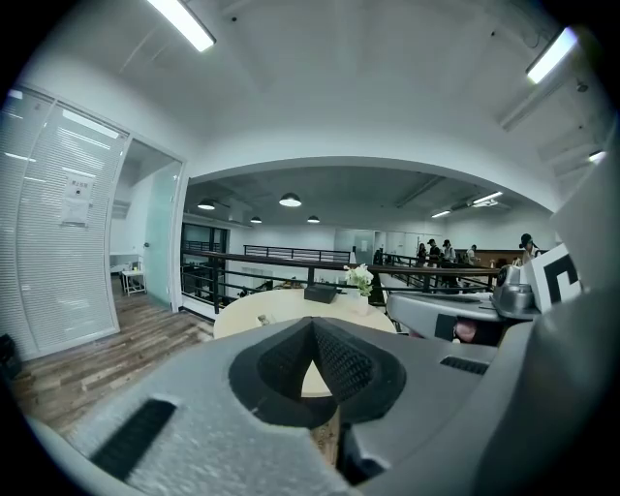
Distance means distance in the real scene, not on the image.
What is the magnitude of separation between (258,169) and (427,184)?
4934 mm

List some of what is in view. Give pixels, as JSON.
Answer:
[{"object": "glasses case", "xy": [263, 319]}]

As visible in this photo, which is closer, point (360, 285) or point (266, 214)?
point (360, 285)

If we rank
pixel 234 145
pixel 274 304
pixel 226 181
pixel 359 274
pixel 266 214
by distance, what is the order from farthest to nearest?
pixel 266 214 → pixel 226 181 → pixel 234 145 → pixel 274 304 → pixel 359 274

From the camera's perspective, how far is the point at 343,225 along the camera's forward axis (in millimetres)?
6838

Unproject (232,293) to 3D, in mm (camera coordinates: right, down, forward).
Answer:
(-3678, 2209, 6235)

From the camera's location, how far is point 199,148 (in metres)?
1.809

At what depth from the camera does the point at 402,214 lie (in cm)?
631.0

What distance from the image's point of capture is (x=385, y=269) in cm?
133.7

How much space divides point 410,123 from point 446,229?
7.363 m

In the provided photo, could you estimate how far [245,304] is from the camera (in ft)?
2.859

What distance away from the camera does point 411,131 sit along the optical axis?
126.3cm

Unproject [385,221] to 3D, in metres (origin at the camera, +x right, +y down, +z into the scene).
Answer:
(3.567, -1.187, 6.503)

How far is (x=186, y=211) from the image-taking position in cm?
398.1

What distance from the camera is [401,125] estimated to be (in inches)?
50.51

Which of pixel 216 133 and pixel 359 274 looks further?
pixel 216 133

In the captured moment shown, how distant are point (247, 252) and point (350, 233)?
18.544 ft

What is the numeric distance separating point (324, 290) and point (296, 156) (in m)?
1.447
